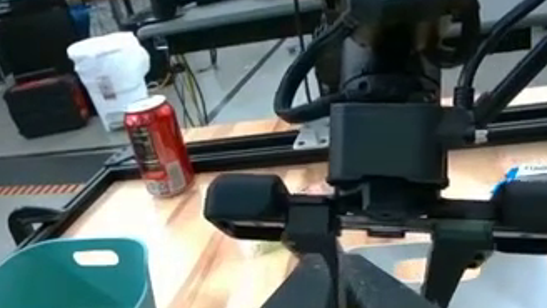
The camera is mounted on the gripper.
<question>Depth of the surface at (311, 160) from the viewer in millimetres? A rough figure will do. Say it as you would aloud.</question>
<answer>seven hundred eight millimetres</answer>
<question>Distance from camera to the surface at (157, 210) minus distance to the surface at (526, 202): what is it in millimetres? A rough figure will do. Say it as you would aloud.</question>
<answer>four hundred thirty-three millimetres</answer>
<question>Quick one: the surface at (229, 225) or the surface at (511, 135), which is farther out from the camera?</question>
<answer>the surface at (511, 135)</answer>
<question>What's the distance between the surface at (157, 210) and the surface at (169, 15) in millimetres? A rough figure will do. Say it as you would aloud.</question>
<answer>five hundred eighty-three millimetres</answer>
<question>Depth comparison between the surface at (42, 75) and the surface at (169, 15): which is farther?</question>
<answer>the surface at (42, 75)</answer>
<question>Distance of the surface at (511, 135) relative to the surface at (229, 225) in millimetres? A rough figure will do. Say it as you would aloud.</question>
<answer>four hundred sixty-two millimetres</answer>
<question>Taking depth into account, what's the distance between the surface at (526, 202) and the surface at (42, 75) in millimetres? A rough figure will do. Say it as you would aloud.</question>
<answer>four thousand two hundred eighty-one millimetres</answer>
